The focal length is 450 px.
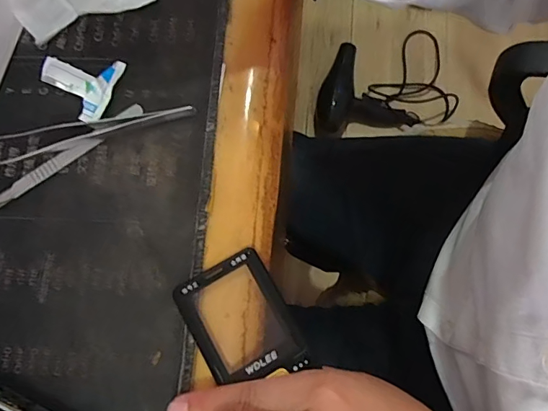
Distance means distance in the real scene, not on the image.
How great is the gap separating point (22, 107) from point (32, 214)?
0.07m

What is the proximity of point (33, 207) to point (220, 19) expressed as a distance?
0.569 feet

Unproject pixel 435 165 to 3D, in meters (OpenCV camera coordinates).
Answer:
(0.201, -0.050, 0.545)

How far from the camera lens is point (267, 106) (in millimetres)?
303

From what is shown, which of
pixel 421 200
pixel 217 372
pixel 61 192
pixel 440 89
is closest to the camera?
pixel 217 372

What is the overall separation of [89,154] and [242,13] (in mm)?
141

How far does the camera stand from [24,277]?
282mm

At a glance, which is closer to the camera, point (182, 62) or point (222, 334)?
point (222, 334)

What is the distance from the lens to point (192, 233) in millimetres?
279

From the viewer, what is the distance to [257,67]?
12.16 inches

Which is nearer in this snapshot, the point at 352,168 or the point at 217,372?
the point at 217,372

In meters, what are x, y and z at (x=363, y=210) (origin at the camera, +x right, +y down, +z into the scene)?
(0.112, 0.007, 0.553)

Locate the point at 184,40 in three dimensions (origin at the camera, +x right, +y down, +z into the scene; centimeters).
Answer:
(-6.0, -11.3, 31.2)

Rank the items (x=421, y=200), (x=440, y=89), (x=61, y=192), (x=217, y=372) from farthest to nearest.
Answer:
(x=440, y=89) → (x=421, y=200) → (x=61, y=192) → (x=217, y=372)

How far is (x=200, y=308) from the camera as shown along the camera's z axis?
0.27 m

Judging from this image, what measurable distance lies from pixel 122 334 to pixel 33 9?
0.23 m

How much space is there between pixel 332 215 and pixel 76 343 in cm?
35.4

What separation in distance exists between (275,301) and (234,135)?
110 millimetres

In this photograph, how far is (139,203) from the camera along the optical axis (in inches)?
11.33

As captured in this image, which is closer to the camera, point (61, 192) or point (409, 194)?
point (61, 192)

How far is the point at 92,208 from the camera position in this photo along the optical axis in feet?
0.95

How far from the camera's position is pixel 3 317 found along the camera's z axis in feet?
0.91

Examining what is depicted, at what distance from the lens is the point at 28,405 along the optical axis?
256mm
